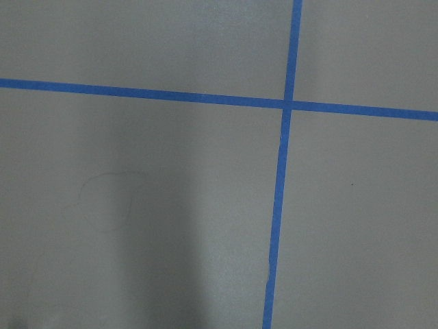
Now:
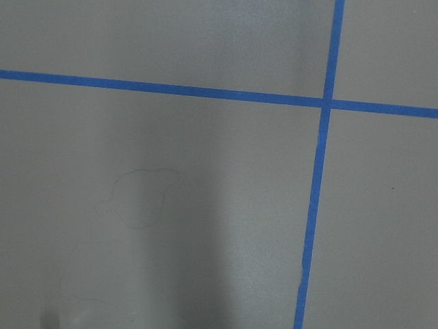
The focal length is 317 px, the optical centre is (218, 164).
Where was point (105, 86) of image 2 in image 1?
[70, 90]
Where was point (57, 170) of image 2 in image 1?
[24, 175]
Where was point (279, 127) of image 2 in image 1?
[243, 128]
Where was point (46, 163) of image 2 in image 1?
[12, 168]
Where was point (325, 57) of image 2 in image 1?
[284, 60]
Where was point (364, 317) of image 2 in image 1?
[330, 310]
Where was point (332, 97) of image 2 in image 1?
[292, 99]
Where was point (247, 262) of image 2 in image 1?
[216, 261]
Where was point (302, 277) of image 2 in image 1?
[270, 273]
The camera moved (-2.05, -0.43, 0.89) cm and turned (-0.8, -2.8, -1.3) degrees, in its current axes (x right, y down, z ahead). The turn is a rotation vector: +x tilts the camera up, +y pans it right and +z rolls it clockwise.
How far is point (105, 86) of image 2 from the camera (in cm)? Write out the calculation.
Same point in image 1: (70, 90)
Lens distortion: small
With the camera's turn undone = (70, 90) rotated by (0.8, 2.8, 1.3) degrees = (90, 84)
Shift in x = 90 - 105 = -15 px
Pixels from centre = 90 - 218 = -128 px
Depth = (focal length * move right - pixels from centre * move ahead) / shift = (317 * (-2.05) - (-128) * 0.89) / (-15) = (-649.85 - (-113.92)) / (-15) = -535.93 / (-15) = 35.7 cm
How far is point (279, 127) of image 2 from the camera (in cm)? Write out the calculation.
Same point in image 1: (243, 128)
Lens distortion: small
With the camera's turn undone = (243, 128) rotated by (0.8, 2.8, 1.3) degrees = (260, 124)
Shift in x = 260 - 279 = -19 px
Pixels from centre = 260 - 218 = 42 px
Depth = (focal length * move right - pixels from centre * move ahead) / shift = (317 * (-2.05) - 42 * 0.89) / (-19) = (-649.85 - 37.38) / (-19) = -687.23 / (-19) = 36.2 cm
